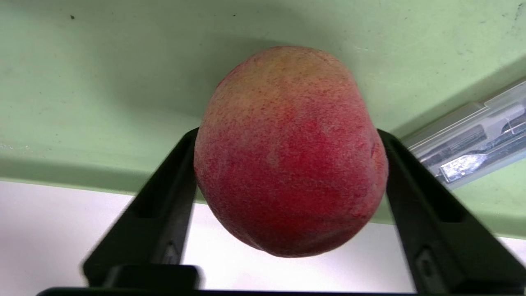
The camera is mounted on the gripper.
- Tell me how far it is between the peach near (289, 152) and the tray near (102, 82).
[A] 203 millimetres
[B] 103 millimetres
[C] 53 millimetres
- [B]
- What does the peach near (289, 152) measure across?
[A] 142 millimetres
[B] 90 millimetres
[C] 58 millimetres
- [C]
- What's nearer the camera in this picture, the peach near (289, 152) or the tray near (102, 82)?
[A] the peach
[B] the tray
- [A]
